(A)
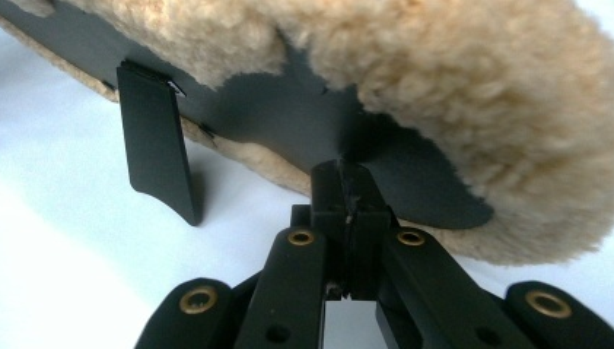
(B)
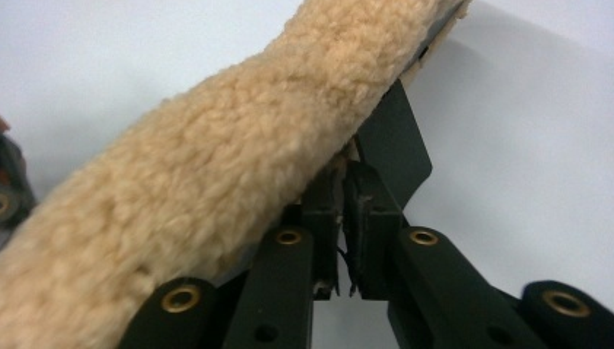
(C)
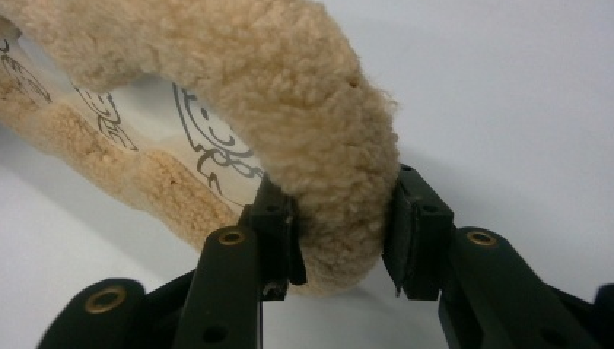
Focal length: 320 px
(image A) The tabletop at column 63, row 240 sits 0.160 metres from the camera.
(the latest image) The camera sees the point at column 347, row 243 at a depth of 0.087 metres.
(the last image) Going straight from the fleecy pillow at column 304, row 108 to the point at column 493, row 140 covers 0.143 metres.
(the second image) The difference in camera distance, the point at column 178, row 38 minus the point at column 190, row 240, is 0.192 metres.
